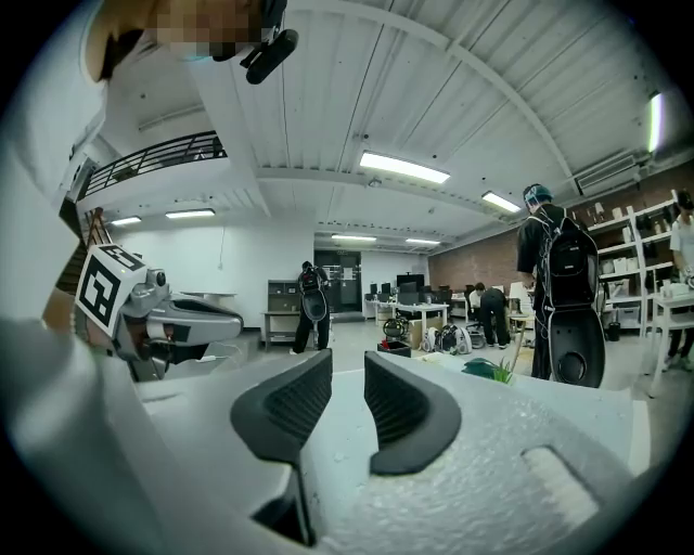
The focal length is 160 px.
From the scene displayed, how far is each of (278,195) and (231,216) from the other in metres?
1.22

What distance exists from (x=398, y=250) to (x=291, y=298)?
3633 millimetres

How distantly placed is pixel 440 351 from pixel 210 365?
9.636 feet

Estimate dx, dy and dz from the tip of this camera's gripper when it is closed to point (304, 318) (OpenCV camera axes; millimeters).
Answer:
(-687, 701, 2426)

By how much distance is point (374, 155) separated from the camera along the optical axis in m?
1.47

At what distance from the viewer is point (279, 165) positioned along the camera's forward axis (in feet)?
6.59

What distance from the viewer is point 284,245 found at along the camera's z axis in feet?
10.47

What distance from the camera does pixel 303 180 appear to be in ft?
6.94

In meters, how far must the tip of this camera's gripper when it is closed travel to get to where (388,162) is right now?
1.96

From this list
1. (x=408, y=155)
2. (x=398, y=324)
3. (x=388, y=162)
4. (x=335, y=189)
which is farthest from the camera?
(x=398, y=324)

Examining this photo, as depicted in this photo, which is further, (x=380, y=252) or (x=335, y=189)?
(x=380, y=252)

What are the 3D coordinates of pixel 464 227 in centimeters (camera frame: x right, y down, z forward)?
(335.1, -126.5, 402.6)

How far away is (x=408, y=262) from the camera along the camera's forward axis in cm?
525.2

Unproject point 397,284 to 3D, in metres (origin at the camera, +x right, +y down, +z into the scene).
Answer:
(1.572, 0.416, 5.014)

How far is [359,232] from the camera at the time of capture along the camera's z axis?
4276 millimetres

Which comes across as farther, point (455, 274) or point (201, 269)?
point (455, 274)

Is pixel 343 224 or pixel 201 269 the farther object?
pixel 343 224

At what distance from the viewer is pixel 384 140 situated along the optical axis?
64.76 inches

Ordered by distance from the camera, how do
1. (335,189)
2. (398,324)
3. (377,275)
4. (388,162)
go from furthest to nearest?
(377,275)
(398,324)
(335,189)
(388,162)

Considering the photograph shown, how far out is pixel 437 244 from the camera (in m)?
4.82

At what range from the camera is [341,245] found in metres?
4.72

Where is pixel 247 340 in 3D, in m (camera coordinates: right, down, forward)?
(-1.554, 1.088, 2.219)

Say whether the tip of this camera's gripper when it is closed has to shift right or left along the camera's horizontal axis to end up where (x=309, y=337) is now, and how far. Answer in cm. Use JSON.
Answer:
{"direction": "left", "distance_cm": 68.8}

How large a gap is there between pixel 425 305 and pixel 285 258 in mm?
2861

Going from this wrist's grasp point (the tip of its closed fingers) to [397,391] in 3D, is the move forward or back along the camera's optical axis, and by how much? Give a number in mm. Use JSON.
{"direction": "back", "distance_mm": 44}

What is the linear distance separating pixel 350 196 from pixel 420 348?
9.882 feet

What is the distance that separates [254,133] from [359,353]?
347.6 cm
